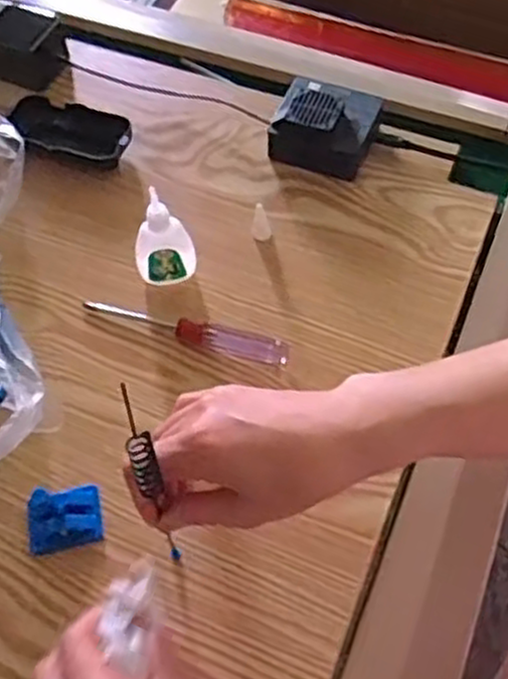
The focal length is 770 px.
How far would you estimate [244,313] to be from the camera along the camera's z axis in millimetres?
560

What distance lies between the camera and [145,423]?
516 mm

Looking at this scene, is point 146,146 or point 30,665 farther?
point 146,146

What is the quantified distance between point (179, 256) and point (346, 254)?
0.422 ft

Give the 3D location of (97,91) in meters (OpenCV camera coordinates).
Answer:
(-0.142, -0.225, 0.675)

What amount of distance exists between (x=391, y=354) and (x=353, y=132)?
7.38 inches

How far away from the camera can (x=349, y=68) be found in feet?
2.30

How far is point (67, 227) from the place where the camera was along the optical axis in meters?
0.61

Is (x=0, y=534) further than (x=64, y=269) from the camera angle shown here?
No

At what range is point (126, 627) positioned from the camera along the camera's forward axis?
39.2cm

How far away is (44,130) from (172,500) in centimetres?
38.4

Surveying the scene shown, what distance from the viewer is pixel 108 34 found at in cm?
74.0

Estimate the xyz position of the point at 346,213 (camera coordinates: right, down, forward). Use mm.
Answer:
(73, -101, 607)

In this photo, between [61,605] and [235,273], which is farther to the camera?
[235,273]

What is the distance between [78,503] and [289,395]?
0.16 meters

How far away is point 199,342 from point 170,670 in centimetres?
22.2

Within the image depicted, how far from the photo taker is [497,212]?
611 mm

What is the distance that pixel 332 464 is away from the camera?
1.276 feet

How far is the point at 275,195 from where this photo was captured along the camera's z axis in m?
0.62

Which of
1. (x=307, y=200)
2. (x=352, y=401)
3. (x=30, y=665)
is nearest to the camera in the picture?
(x=352, y=401)

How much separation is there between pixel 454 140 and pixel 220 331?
27.0 centimetres

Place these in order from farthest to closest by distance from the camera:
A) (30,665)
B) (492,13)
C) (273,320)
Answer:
(492,13) > (273,320) > (30,665)

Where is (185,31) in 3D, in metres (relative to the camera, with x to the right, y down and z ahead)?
(-0.067, -0.302, 0.729)
